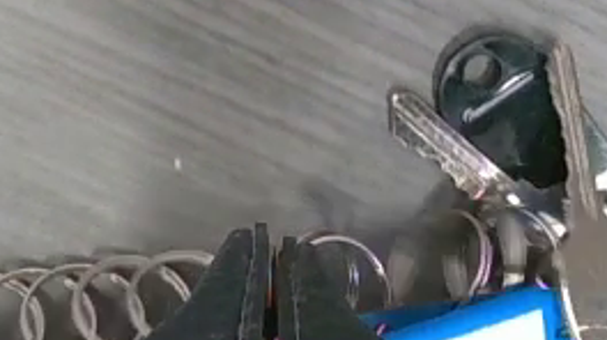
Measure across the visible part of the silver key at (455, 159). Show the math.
Physical span ≈ 3.0 cm
Edges: (389, 99), (503, 203)
Apparent span = √((503 - 389)² + (203 - 99)²) = 154 px
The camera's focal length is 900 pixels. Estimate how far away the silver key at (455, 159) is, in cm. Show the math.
Distance = focal length · physical span / apparent span = 900 · 3.0 / 154 = 17.5 cm
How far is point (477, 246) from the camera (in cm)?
17.5
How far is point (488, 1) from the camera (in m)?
0.16
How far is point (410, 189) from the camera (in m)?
0.17
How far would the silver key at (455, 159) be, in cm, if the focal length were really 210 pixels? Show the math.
Distance = focal length · physical span / apparent span = 210 · 3.0 / 154 = 4.1 cm
